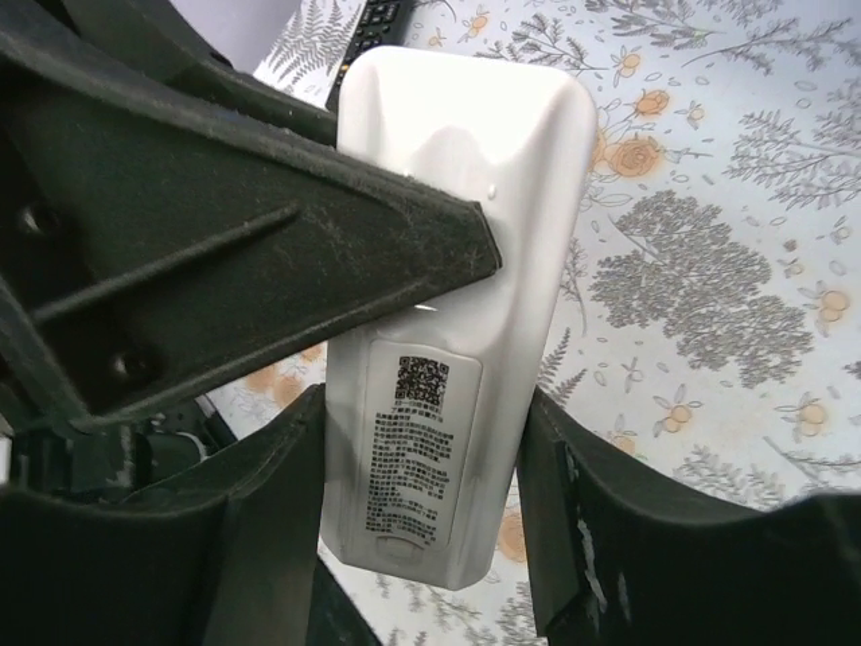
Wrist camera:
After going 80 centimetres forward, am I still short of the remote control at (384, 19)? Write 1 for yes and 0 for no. 0
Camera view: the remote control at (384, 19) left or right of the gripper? My answer: left.
